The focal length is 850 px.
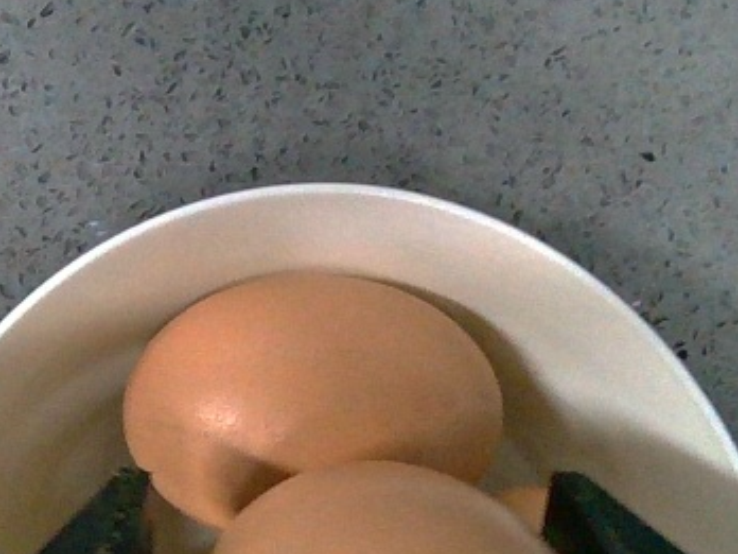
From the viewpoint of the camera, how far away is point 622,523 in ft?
0.292

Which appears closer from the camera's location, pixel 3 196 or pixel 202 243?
pixel 202 243

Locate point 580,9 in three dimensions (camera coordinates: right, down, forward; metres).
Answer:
(0.046, -0.059, 0.195)

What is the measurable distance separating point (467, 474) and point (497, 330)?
0.077ft

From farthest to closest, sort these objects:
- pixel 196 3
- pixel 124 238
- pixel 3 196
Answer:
1. pixel 196 3
2. pixel 3 196
3. pixel 124 238

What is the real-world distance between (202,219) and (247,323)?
0.051 ft

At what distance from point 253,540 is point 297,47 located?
0.120m

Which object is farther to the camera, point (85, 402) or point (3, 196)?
point (3, 196)

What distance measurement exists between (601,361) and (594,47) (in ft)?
0.303

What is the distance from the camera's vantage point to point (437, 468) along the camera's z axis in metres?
0.116

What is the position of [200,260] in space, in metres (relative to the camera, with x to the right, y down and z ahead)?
(-0.024, -0.002, 0.118)

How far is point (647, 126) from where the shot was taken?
0.620 feet

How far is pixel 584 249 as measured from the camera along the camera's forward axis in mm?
177

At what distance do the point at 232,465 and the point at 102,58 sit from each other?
98mm

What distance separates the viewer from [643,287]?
0.580 ft

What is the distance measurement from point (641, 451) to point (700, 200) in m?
0.077

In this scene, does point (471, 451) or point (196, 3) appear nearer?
point (471, 451)

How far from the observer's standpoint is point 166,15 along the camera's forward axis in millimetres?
175

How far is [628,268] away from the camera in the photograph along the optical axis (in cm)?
17.7

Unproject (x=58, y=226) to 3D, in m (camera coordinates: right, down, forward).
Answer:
(-0.060, -0.010, 0.157)

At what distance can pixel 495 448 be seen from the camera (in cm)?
12.7

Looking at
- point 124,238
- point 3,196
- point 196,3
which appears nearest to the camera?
point 124,238

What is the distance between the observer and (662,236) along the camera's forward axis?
18.1 cm
